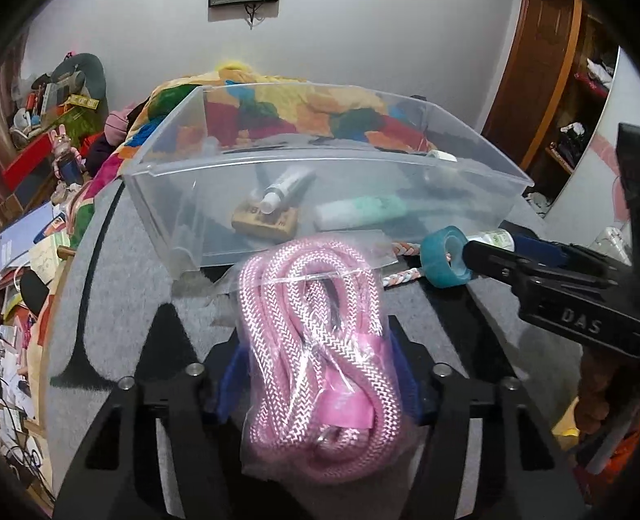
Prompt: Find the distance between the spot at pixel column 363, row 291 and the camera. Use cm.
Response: Estimated at 11.4 centimeters.

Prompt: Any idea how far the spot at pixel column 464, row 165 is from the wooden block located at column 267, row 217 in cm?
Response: It comes to 11.2 centimeters.

